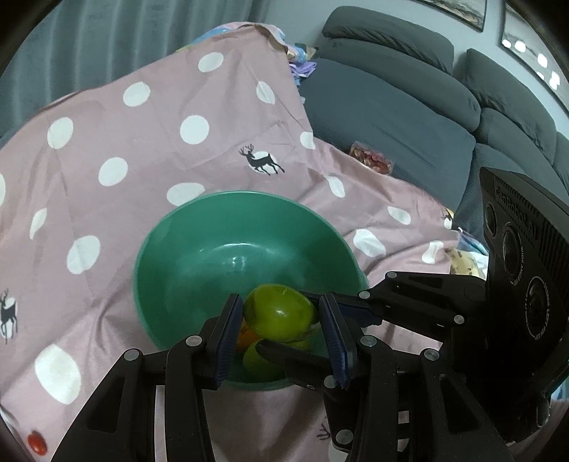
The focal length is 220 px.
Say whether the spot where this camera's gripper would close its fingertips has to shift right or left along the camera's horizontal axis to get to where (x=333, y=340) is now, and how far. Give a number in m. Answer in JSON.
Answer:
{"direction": "right", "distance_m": 0.022}

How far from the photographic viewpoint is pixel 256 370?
15.4 cm

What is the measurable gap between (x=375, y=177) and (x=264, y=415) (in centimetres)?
54.1

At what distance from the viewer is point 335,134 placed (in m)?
0.541

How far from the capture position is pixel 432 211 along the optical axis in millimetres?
477

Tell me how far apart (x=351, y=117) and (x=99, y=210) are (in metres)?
0.648

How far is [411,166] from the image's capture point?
1.644 feet

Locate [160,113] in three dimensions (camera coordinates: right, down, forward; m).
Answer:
(-0.268, -0.283, 0.365)

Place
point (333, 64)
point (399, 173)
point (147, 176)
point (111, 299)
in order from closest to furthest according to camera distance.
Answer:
point (111, 299)
point (147, 176)
point (399, 173)
point (333, 64)

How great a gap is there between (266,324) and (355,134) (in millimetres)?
578

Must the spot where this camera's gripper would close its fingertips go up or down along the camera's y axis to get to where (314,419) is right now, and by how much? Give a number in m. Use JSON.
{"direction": "down", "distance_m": 0.110}

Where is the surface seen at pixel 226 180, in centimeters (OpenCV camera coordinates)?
(-10.6, -11.7, 39.3)

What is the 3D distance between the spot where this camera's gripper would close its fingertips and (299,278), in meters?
0.137

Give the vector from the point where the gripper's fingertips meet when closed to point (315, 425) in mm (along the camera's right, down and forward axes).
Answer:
(27, 116, 1)

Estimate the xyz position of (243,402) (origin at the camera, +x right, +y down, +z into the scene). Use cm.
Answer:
(-3.5, 14.5, 15.9)

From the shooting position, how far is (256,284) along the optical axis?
9.99 inches

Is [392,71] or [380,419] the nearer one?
[380,419]

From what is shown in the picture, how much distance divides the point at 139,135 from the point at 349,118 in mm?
540

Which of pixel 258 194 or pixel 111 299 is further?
pixel 258 194

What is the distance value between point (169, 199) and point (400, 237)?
43.5 centimetres

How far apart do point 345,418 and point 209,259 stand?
0.224 metres

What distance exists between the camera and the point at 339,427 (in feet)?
0.205

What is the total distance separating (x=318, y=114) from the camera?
0.549 meters

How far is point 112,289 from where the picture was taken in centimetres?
17.4

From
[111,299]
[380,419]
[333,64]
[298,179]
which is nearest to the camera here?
[380,419]

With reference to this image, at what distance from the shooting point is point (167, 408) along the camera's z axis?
0.140ft

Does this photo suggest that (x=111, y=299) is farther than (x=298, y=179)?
No
